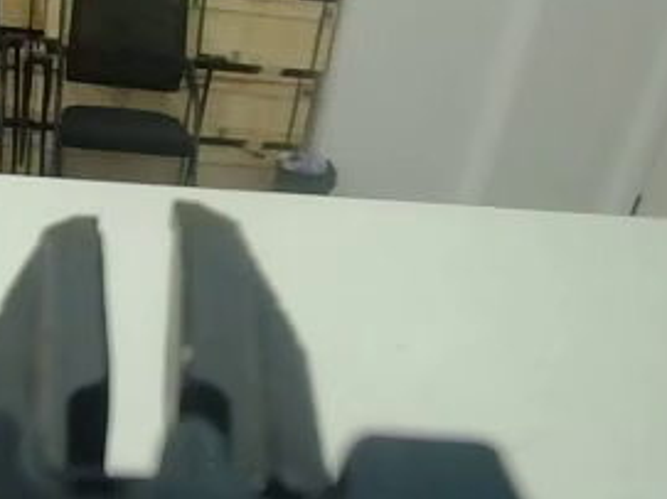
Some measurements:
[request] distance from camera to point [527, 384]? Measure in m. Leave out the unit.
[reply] 0.455
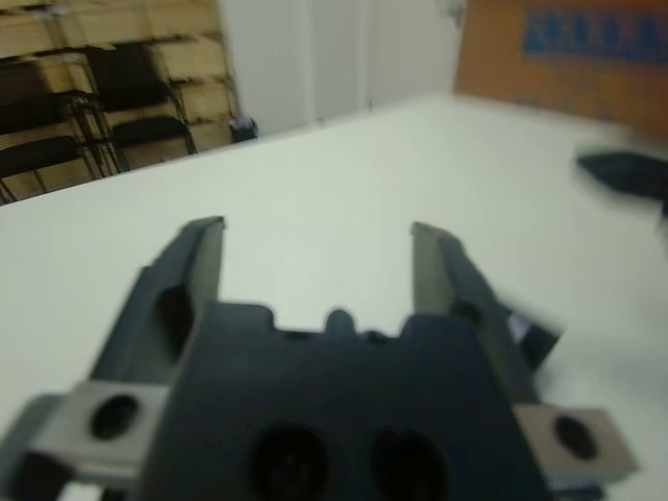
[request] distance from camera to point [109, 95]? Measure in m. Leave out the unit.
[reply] 2.023
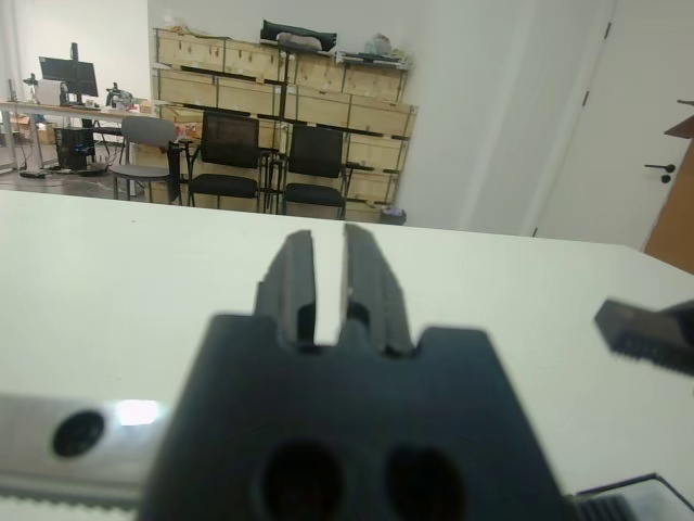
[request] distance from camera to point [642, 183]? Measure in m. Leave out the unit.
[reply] 1.821
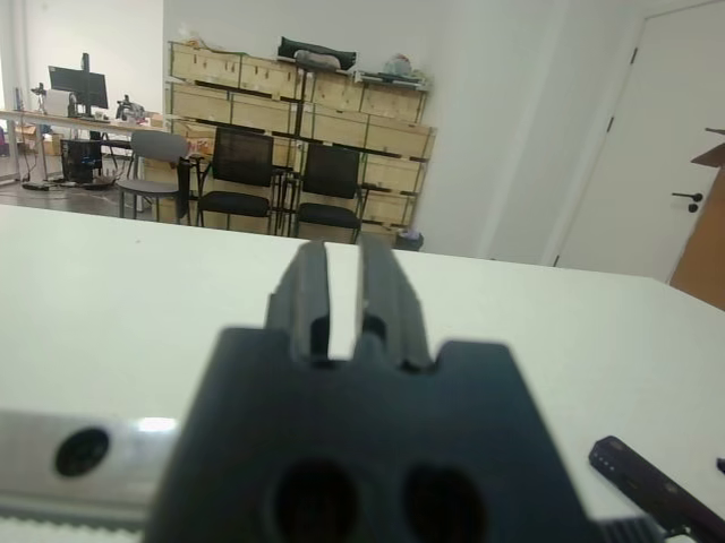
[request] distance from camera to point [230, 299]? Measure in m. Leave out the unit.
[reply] 0.405
